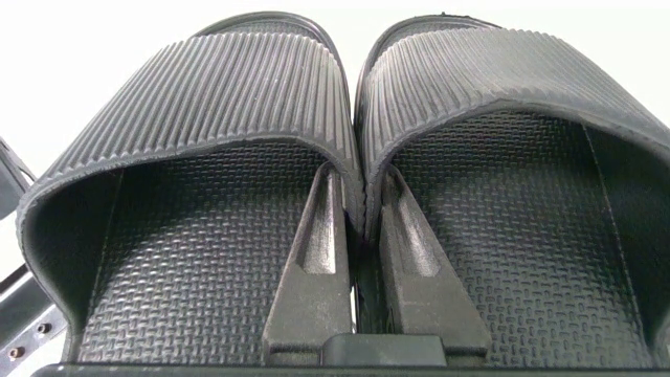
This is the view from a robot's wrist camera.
Prompt: So how far away from us is the spot at (589,29) in this picture? Answer in a sentence.
Response: The spot at (589,29) sits 0.401 meters from the camera.

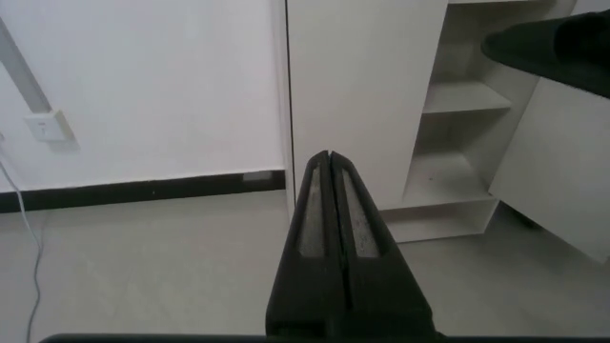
Prompt: So how far away from us is the spot at (579,267) in this picture? Answer in a sentence.
Response: The spot at (579,267) sits 0.749 meters from the camera.

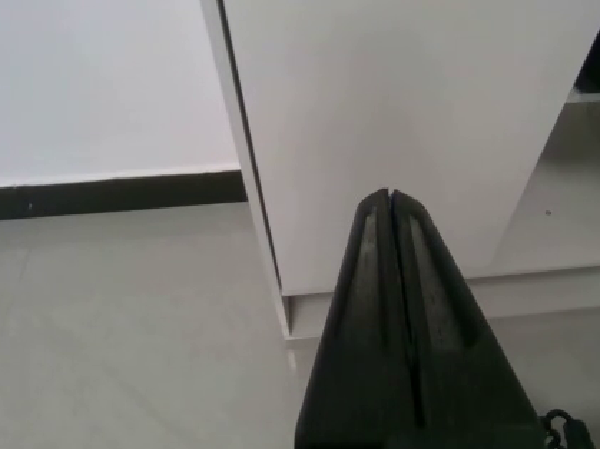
Prompt: So how far away from us is the spot at (39,373) in this picture? Answer in a sentence.
Response: The spot at (39,373) sits 0.629 meters from the camera.

